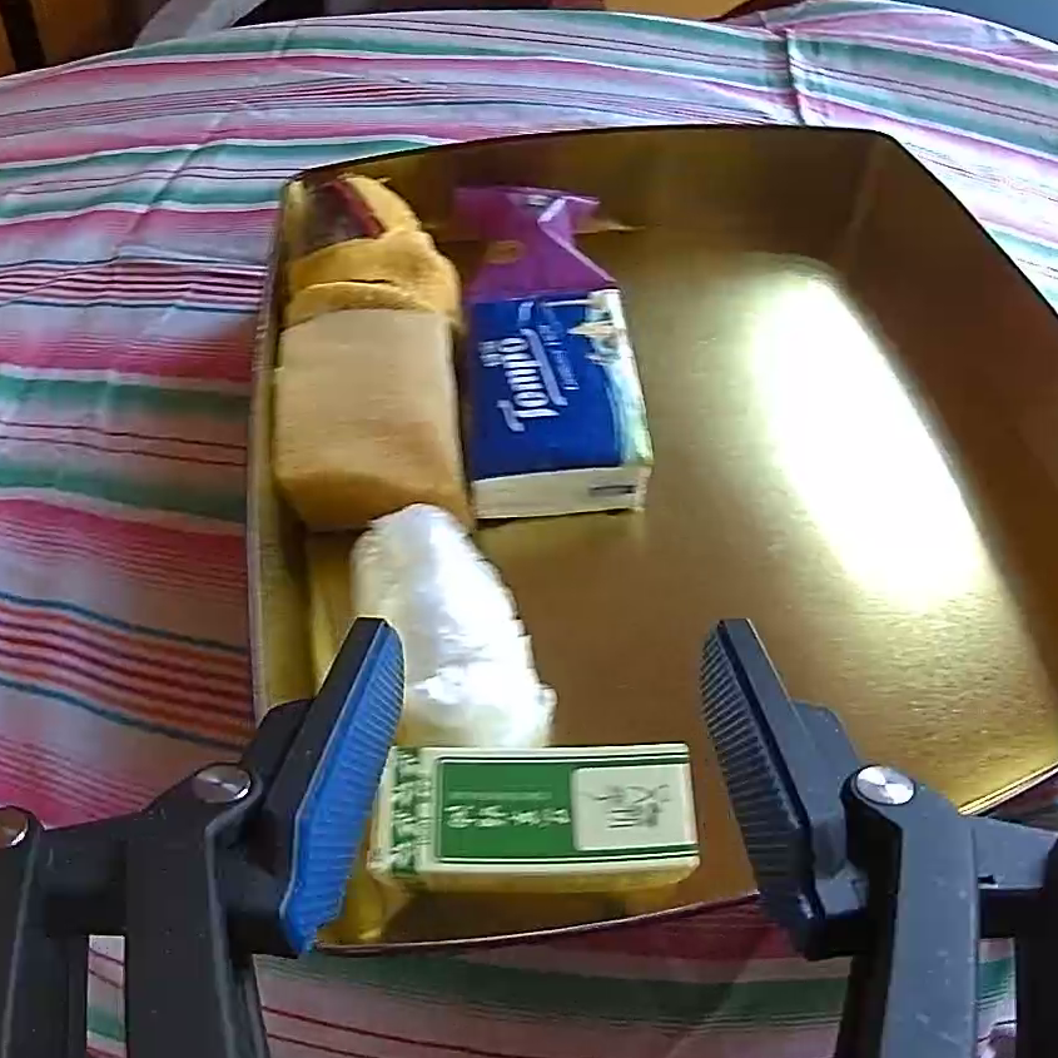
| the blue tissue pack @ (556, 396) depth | 234mm. |
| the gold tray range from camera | 264mm. |
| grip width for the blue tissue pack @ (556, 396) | 52mm. |
